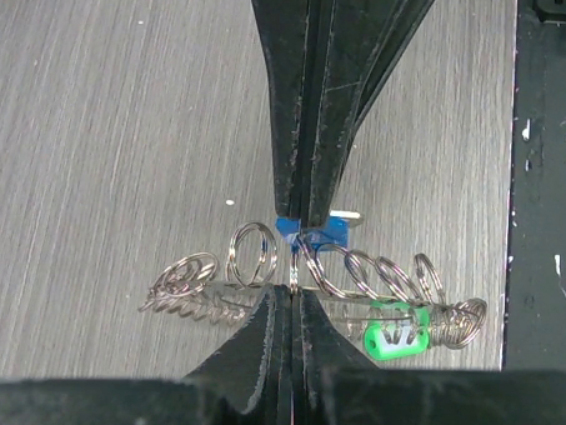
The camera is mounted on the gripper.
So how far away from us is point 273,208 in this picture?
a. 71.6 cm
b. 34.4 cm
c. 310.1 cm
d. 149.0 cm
b
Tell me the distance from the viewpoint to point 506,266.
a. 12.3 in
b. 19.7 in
a
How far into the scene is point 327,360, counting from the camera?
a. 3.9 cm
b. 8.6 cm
b
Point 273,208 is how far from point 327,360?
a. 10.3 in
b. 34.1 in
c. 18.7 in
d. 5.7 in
a
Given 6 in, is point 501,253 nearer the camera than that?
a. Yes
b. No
b
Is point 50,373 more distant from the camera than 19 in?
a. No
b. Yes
a
